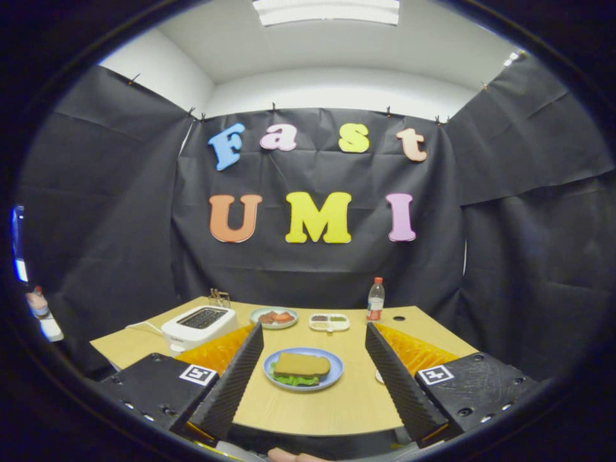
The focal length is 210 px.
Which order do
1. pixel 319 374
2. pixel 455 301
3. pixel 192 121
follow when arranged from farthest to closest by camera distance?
pixel 192 121 → pixel 455 301 → pixel 319 374

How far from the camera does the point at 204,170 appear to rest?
1122mm

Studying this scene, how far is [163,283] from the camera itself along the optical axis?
0.931 meters

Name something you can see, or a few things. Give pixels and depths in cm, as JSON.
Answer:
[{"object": "toaster", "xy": [199, 325], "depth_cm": 37.1}, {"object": "blue plate", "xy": [334, 373], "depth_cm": 38.6}, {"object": "leafy greens", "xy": [293, 380], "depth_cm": 33.5}]

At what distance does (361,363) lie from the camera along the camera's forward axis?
447mm

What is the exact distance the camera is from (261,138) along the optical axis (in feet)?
3.797

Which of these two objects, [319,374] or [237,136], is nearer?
[319,374]

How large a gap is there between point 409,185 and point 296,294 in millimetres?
956

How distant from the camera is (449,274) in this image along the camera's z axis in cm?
96.2

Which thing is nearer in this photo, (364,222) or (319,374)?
(319,374)

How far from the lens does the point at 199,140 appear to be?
112.0cm

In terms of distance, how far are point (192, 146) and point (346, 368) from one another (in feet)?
5.001

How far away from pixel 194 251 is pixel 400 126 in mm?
1571

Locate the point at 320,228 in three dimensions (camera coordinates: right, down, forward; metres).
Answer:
(0.066, -0.018, 1.107)

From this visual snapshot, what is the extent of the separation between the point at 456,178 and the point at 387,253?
2.328ft

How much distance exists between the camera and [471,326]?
74.5 cm

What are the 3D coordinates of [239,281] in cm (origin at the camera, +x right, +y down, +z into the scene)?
(-38.2, 31.6, 107.3)

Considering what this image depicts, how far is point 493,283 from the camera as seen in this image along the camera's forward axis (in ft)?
2.214
